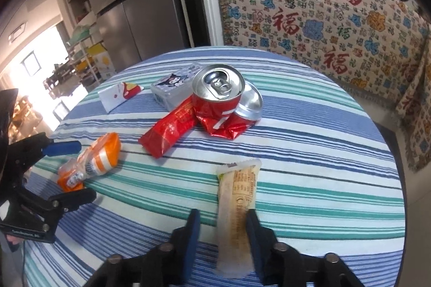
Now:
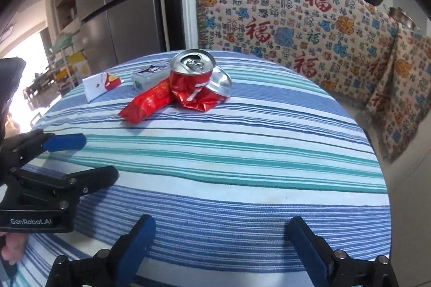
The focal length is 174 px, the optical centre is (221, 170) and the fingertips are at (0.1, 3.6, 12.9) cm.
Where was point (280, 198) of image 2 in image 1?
[301, 250]
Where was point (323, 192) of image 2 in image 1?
[342, 242]
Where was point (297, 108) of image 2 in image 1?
[330, 132]
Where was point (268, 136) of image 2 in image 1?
[299, 175]
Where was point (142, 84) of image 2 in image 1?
[163, 99]
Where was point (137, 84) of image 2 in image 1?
[158, 97]
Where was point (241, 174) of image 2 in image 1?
[268, 223]
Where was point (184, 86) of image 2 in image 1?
[210, 112]
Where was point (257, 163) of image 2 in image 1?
[284, 210]
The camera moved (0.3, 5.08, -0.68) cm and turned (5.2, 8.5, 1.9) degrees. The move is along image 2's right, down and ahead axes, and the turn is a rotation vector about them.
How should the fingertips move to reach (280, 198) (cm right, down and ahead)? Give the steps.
Match in image 1: (301, 250)
Lens distortion: too large to triangulate
Depth: about 12.6 cm
Right of the camera: about 4.6 cm
Down from the camera: about 2.1 cm
Offset = (right, down, depth) - fingertips = (4.6, 2.1, 12.6) - (0.1, 3.6, 12.9) = (4.5, -1.5, -0.3) cm
Would closing now pinch that exact spot? maybe
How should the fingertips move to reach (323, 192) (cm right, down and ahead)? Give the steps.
Match in image 1: (342, 242)
Lens distortion: too large to triangulate
Depth: about 12.8 cm
Right of the camera: about 8.7 cm
Down from the camera: about 1.9 cm
Offset = (right, down, depth) - fingertips = (8.7, 1.9, 12.8) - (0.1, 3.6, 12.9) = (8.6, -1.7, -0.1) cm
Would closing now pinch that exact spot? no
